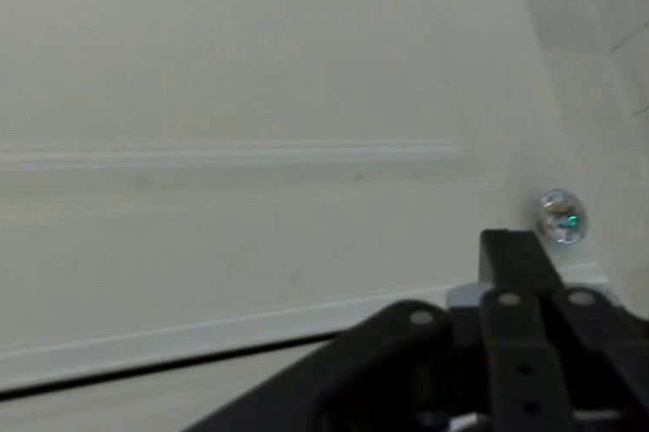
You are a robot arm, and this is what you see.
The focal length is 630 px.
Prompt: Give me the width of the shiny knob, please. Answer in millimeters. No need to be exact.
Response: I'd say 27 mm.

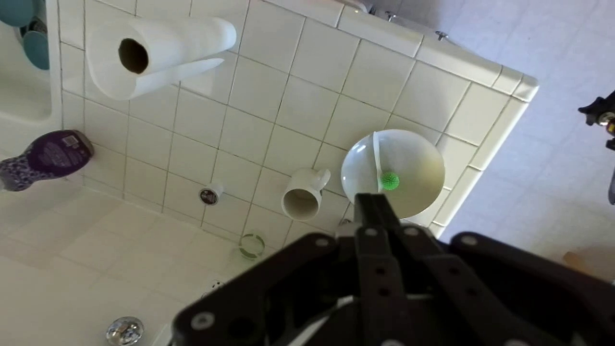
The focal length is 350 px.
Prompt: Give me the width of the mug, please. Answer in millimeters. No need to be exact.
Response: I'd say 78 mm.

